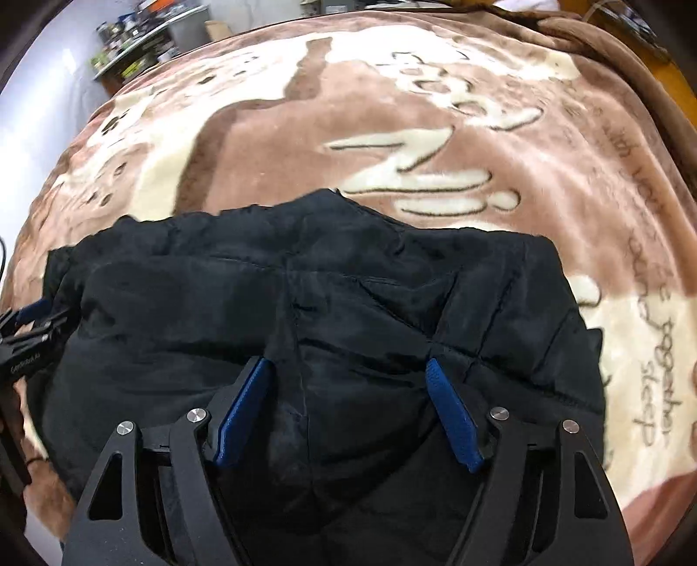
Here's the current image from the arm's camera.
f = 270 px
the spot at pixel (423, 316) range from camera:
133 mm
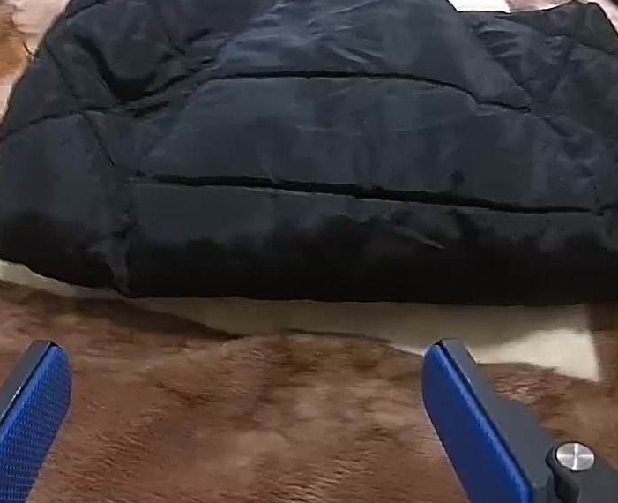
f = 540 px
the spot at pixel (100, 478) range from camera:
212 mm
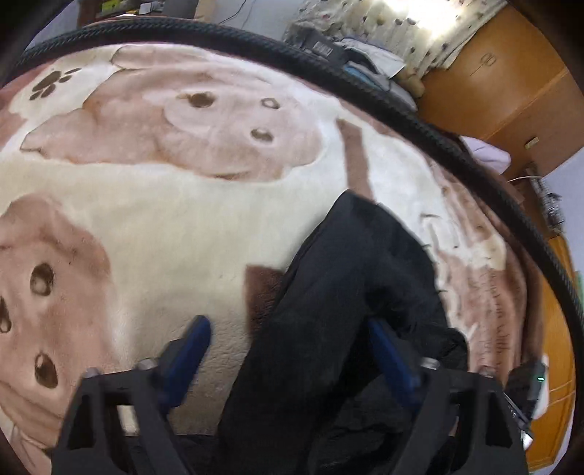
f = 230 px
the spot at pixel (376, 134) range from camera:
418 mm
